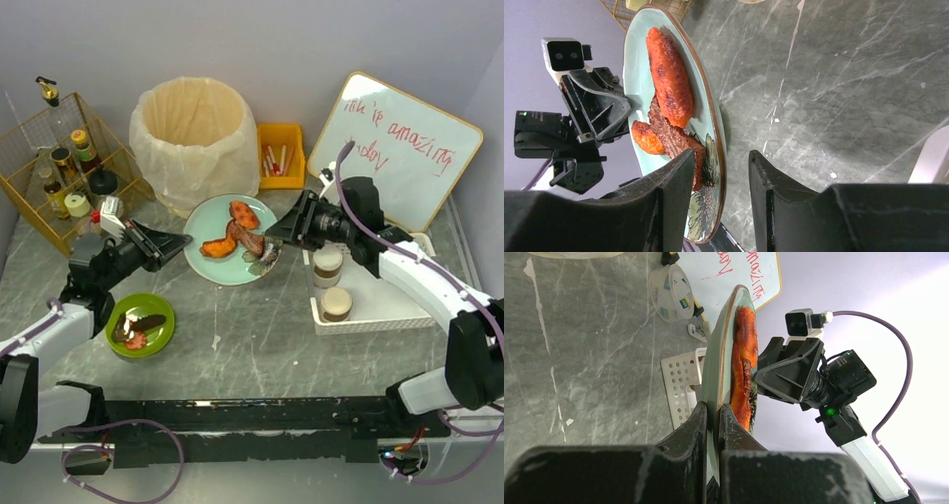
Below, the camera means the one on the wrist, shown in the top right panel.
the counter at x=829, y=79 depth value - 27.8 centimetres
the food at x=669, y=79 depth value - 15.0 centimetres
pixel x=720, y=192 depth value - 14.5 centimetres
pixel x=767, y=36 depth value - 35.7 centimetres
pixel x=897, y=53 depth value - 22.2 centimetres
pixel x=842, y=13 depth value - 26.2 centimetres
